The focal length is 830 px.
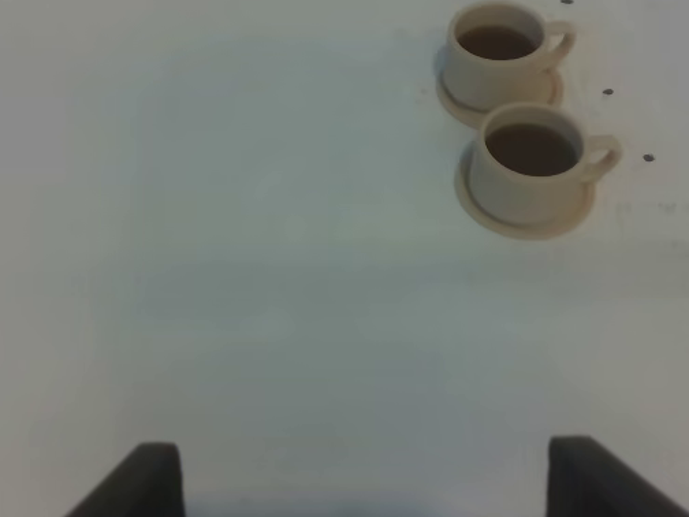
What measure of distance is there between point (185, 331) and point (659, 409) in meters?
0.208

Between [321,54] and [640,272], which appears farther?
[321,54]

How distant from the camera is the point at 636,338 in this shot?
37.3cm

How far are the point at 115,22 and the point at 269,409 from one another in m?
0.265

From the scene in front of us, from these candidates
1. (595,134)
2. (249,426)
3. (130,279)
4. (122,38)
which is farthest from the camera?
(122,38)

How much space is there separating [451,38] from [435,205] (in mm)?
87

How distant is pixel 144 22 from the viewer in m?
0.489

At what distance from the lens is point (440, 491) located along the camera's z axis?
0.334m

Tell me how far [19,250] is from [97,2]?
0.180 m

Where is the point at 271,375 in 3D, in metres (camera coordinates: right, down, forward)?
(-0.032, 0.051, 0.363)

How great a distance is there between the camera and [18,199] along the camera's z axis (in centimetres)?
41.7

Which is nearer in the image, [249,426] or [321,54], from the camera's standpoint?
[249,426]

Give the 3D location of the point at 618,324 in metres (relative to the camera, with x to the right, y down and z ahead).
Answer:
(0.123, 0.030, 0.377)

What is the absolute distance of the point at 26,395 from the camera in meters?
0.358

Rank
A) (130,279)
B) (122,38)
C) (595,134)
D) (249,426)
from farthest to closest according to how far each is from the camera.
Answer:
(122,38), (595,134), (130,279), (249,426)

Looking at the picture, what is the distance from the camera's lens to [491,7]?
0.434 metres

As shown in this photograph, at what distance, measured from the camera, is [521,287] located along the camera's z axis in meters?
0.387

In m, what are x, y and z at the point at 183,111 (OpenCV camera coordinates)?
(-0.087, -0.080, 0.450)

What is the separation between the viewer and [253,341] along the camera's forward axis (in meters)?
0.372

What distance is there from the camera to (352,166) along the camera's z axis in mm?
429

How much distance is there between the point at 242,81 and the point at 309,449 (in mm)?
218

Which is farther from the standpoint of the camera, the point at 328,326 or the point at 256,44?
the point at 256,44

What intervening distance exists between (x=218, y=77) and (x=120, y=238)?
0.383 feet
